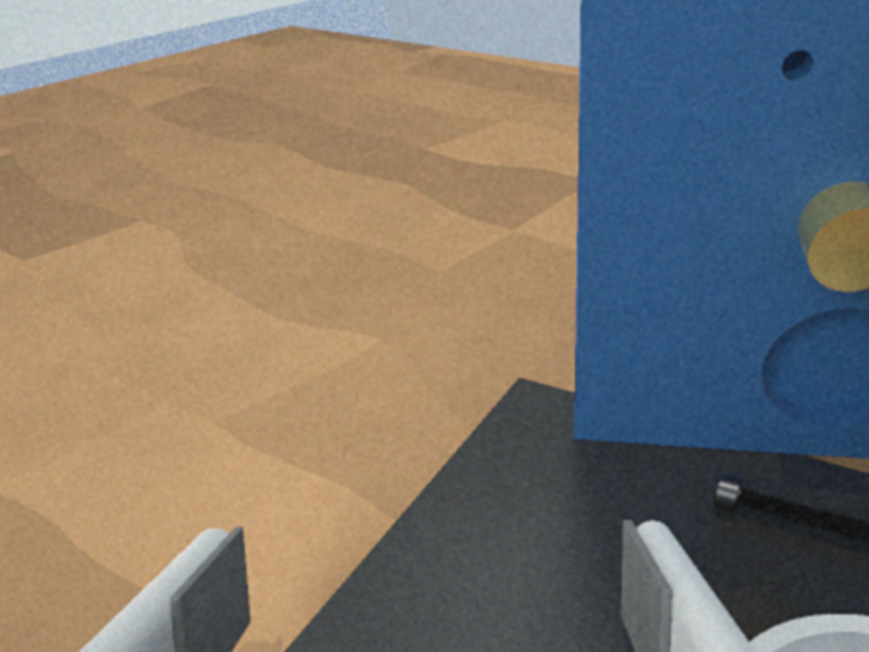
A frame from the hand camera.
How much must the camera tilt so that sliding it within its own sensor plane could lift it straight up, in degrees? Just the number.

31

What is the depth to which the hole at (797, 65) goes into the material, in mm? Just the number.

7

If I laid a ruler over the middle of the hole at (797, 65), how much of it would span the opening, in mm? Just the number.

6

